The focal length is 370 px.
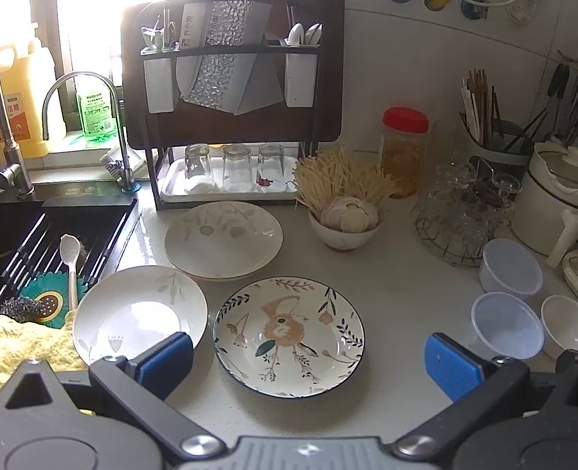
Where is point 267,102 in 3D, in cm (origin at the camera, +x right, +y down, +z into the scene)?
(-3.7, -22.1, 58.6)

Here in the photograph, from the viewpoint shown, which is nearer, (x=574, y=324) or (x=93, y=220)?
(x=574, y=324)

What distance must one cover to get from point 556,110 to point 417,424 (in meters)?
0.752

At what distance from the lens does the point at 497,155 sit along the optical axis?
25.79 inches

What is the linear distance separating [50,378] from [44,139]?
655 mm

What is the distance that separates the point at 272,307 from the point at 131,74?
1.631 feet

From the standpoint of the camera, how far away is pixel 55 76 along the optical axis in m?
0.750

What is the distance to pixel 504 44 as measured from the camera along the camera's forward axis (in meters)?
0.612

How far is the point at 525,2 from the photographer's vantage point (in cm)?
53.3

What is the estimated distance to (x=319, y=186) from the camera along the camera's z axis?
573 millimetres

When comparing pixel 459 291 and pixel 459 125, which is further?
pixel 459 125

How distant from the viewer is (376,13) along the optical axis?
60.0 centimetres

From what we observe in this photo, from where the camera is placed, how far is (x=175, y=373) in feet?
0.408

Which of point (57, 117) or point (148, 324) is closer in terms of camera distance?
point (148, 324)

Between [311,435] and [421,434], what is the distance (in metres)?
0.356

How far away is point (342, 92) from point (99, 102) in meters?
0.549

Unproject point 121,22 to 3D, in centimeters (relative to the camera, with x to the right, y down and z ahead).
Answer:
(-30.5, -38.2, 52.9)

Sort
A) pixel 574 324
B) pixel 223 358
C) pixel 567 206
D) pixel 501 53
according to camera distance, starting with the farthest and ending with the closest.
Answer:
pixel 501 53
pixel 567 206
pixel 574 324
pixel 223 358

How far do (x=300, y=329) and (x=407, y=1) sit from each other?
0.624 metres

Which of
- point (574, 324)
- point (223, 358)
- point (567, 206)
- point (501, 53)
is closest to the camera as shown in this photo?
point (223, 358)

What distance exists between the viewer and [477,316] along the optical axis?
1.528 feet

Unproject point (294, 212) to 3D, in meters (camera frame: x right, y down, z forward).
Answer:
(0.010, -0.041, 0.682)

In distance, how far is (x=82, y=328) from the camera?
421 mm
